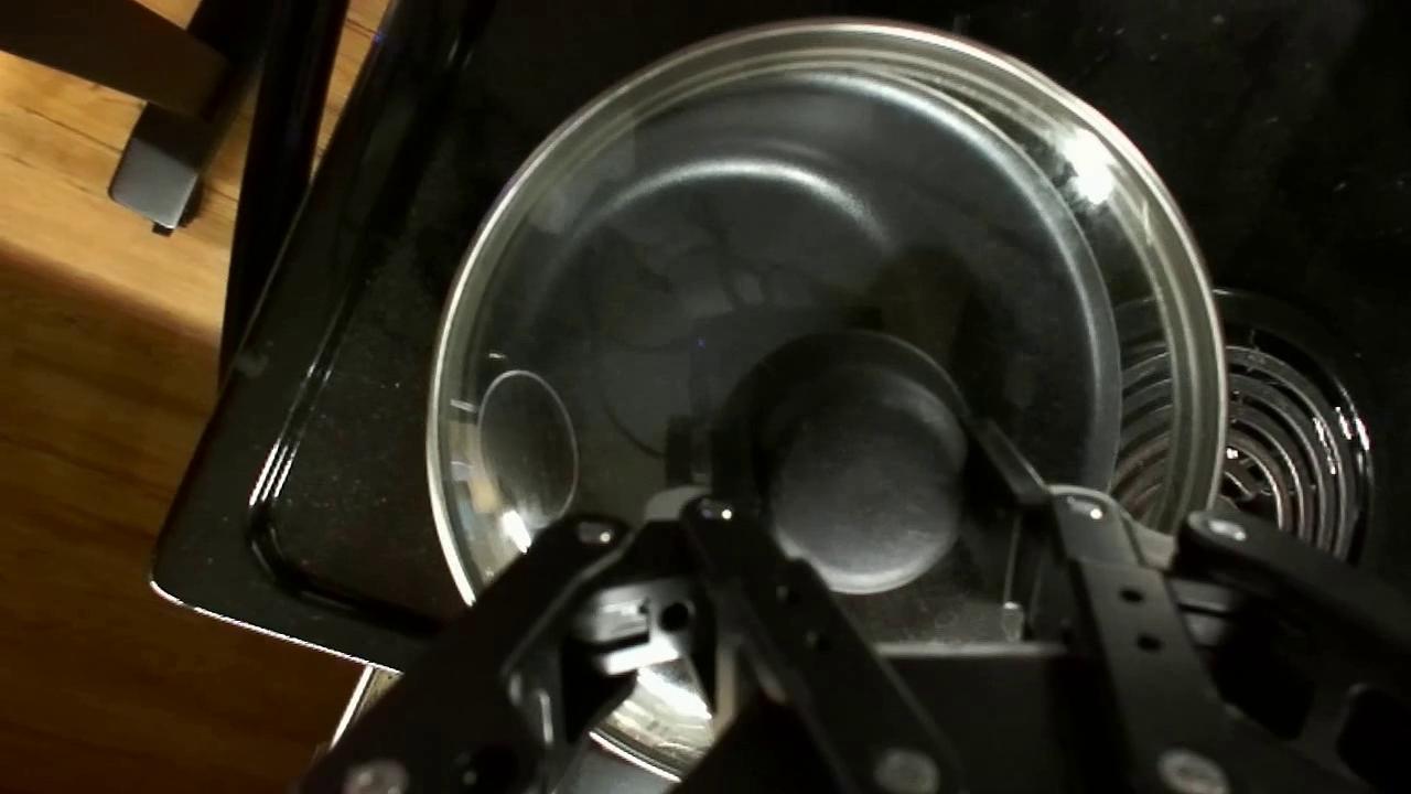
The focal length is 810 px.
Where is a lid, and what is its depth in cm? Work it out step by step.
Location: (840, 189)
Edges: (453, 291), (1221, 364)
Apparent size = √((1221 - 453)² + (364 - 291)²) = 771 px
Physical size ≈ 18.7 cm
Depth = focal length · physical size / apparent size = 810 · 18.7 / 771 = 19.6 cm
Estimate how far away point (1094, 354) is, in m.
0.208
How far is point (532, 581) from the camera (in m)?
0.109
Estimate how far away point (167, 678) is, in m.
1.172
